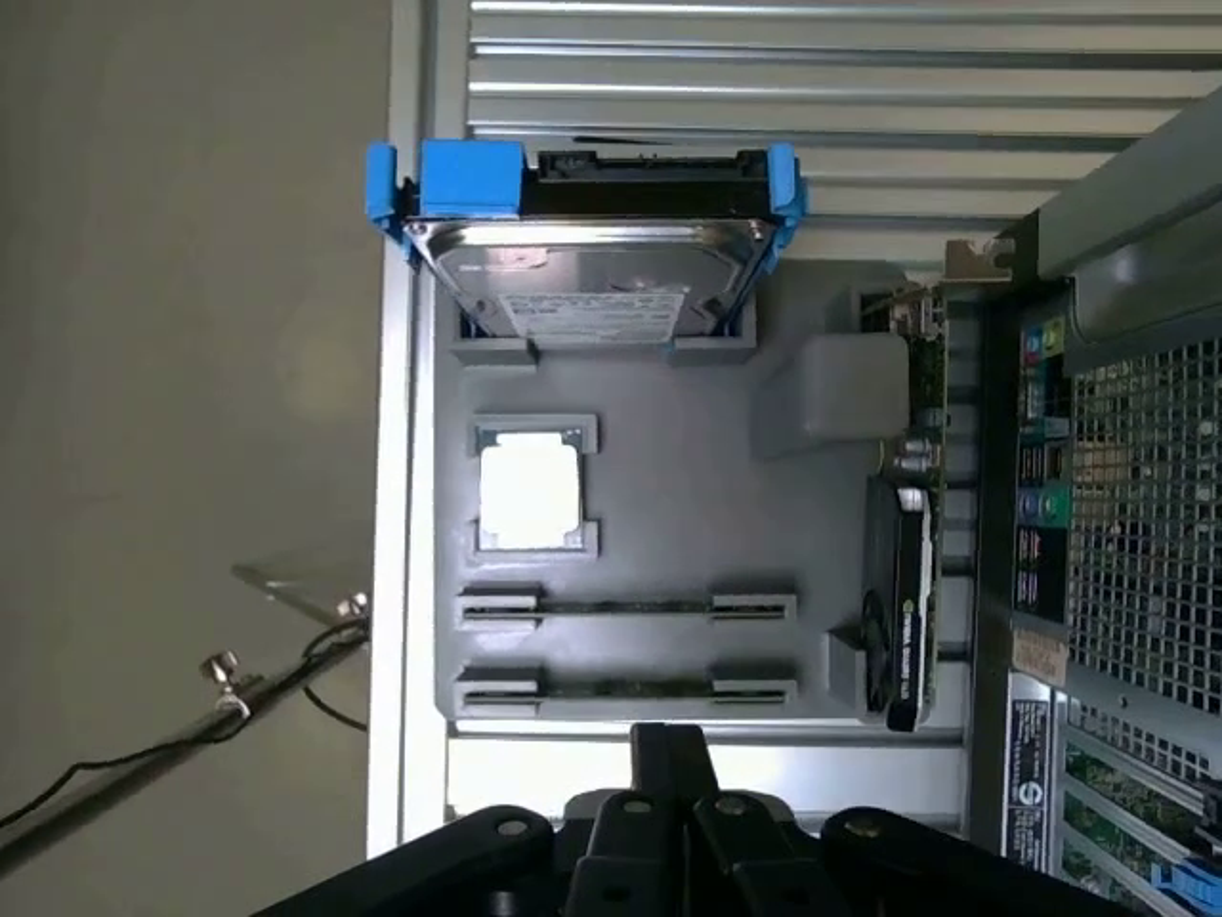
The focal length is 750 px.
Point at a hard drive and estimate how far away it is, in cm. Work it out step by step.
Location: (579, 249)
Opposite edges: (398, 242), (780, 249)
Span in the image = sqrt((780 - 398)^2 + (249 - 242)^2) = 382 px
Real span ≈ 10.8 cm
Depth = focal length * real span / span in the image = 750 * 10.8 / 382 = 21.2 cm
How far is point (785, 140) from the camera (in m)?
0.354
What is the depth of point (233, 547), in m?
1.182
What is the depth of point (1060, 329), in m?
0.302
